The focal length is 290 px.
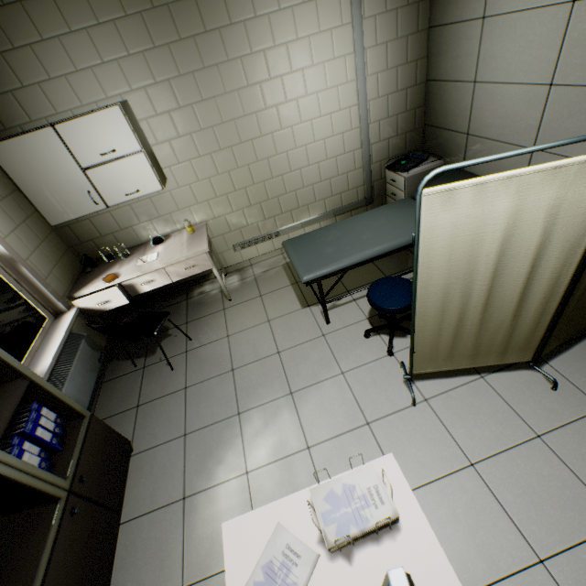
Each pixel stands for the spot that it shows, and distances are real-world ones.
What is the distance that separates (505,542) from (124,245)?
445cm

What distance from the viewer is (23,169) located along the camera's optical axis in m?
2.70

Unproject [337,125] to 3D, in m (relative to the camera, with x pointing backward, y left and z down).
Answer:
(-3.61, -0.55, -2.06)

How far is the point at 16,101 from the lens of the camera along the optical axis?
2.73 m

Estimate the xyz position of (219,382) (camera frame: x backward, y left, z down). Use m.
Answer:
(-2.93, 0.74, 0.89)

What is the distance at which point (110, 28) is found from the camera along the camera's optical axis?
2.62 meters

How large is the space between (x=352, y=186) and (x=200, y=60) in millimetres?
2283

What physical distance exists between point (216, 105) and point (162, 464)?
139 inches

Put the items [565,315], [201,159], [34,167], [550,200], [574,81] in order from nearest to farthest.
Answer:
[550,200], [565,315], [574,81], [34,167], [201,159]

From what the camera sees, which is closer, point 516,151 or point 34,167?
point 516,151

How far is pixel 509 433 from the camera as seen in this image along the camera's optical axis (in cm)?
203

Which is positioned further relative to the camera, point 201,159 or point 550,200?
point 201,159

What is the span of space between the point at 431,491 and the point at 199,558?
1.57 meters

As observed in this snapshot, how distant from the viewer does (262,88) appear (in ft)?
10.4

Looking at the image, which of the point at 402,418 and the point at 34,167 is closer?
the point at 402,418

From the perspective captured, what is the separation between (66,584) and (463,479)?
2393 millimetres

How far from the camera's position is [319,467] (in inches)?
84.6

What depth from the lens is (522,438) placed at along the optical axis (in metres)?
1.99

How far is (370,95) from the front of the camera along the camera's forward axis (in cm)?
351

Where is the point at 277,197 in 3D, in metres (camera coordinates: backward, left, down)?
(-3.93, 0.20, -1.28)

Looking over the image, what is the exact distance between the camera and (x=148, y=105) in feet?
9.87

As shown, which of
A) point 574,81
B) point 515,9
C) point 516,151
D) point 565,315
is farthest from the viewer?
point 515,9

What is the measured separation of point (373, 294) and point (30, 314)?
327cm
